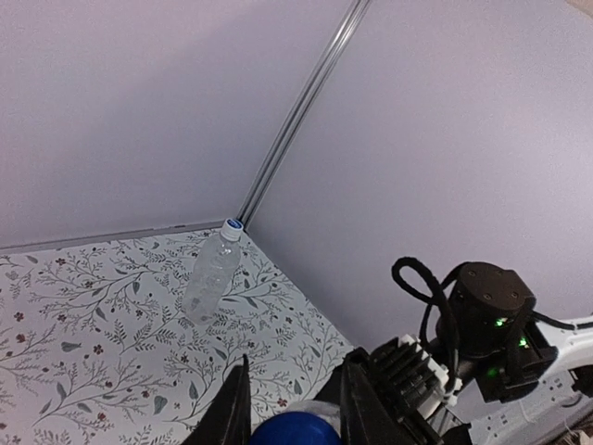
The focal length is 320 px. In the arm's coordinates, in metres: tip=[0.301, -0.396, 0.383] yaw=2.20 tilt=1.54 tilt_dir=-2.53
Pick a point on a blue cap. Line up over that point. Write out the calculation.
Blue cap: pixel (295, 431)
Spot straight below the gripper: below the picture
Offset right in the picture ≈ 0.002 m
Offset up in the picture ≈ -0.018 m (measured parallel to the ground, though from here the point appears above the landing spot)
Picture right, in the arm's axes = (cos(yaw), sin(yaw)) = (cos(2.20), sin(2.20)) = (-0.589, 0.808)
Picture up, in the arm's axes = (-sin(yaw), cos(yaw)) = (-0.808, -0.589)
Move = offset right * picture right + offset up * picture up = 0.002 * (-0.589, 0.808) + (-0.018) * (-0.808, -0.589) = (0.013, 0.012) m
Target = tip + move = (0.301, -0.396) + (0.013, 0.012) = (0.314, -0.384) m
Length of the move = sqrt(0.013^2 + 0.012^2) = 0.018 m
Lined up before moving (within 0.02 m)? 0.018 < 0.02, so yes
